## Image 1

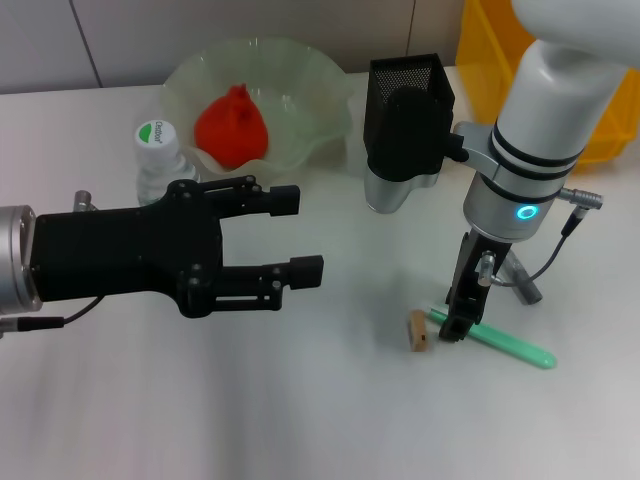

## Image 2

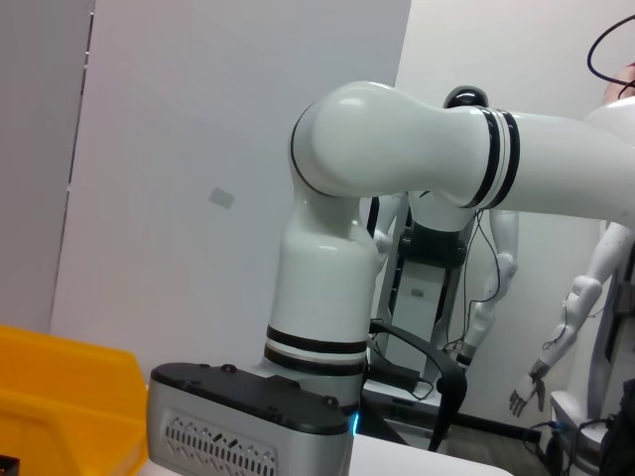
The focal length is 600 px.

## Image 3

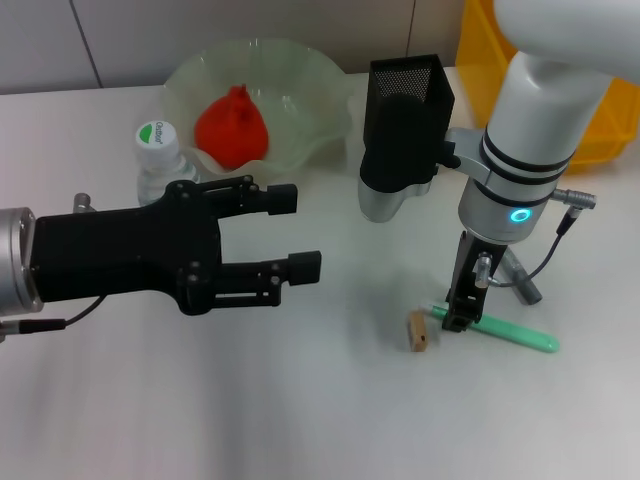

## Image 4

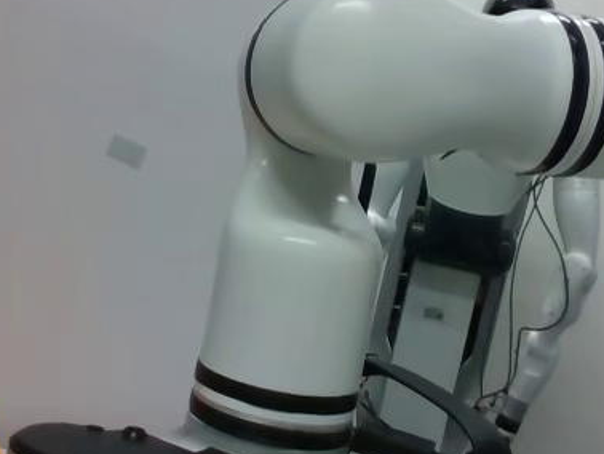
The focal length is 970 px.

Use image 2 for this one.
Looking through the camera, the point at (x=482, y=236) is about two hundred sixty-six centimetres away.
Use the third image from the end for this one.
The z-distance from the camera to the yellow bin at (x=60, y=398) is fifty-seven centimetres.
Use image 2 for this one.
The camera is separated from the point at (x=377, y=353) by two hundred sixty-five centimetres.
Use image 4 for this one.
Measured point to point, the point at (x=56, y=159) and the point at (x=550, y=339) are one hundred seventy-two centimetres apart.
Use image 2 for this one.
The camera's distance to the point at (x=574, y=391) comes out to two hundred sixty centimetres.
